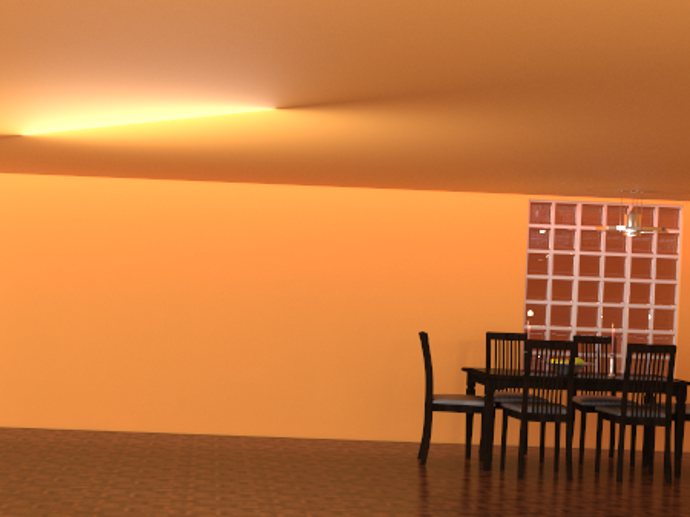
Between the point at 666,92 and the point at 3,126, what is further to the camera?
the point at 3,126

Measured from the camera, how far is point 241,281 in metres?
9.36

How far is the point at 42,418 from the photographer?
921 cm

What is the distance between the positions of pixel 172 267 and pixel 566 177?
2960 mm

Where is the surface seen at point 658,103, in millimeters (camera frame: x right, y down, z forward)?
(1045, -516, 4677)

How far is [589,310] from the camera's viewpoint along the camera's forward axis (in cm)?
962

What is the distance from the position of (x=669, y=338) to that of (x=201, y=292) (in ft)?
10.8

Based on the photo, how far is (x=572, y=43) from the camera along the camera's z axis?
11.9 ft

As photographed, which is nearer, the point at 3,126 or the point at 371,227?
the point at 3,126

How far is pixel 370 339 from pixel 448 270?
2.37 feet

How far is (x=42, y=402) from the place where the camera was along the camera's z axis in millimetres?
9215

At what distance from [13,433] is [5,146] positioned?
2.62 m

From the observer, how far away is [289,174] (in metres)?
8.10

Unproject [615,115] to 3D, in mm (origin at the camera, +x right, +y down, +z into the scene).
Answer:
(972, -512, 5026)

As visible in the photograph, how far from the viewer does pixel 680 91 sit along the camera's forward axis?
14.4ft

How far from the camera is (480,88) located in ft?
14.6

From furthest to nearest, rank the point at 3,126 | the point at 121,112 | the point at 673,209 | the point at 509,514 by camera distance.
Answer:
the point at 673,209
the point at 509,514
the point at 3,126
the point at 121,112

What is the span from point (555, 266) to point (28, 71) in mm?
5838

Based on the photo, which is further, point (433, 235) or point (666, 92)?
point (433, 235)

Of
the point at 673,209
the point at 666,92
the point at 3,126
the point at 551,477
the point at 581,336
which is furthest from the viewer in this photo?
the point at 673,209

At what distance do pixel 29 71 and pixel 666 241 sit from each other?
6251 mm

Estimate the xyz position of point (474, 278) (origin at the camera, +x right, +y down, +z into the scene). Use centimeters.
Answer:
(89, 14, 953)

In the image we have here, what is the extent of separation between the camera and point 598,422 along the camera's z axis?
831 cm
